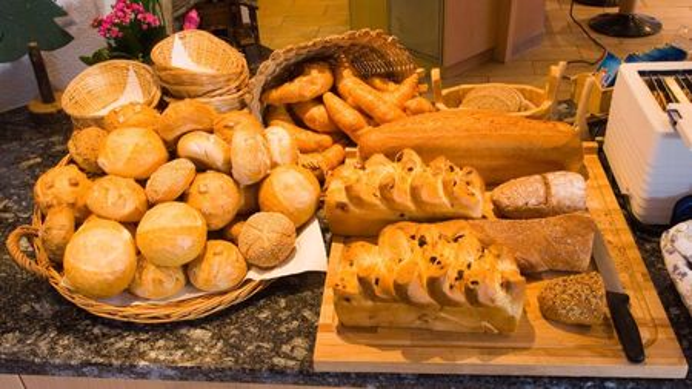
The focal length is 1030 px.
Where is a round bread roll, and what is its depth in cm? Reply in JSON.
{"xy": [100, 259], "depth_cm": 124.5}
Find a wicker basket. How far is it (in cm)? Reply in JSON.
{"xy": [120, 311], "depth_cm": 127.5}
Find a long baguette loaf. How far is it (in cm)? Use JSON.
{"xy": [480, 142], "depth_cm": 142.7}
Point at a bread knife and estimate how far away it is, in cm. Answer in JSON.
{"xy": [618, 303], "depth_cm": 121.6}
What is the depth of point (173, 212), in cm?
126.7
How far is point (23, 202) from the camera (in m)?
1.584
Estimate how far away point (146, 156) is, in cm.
133.0
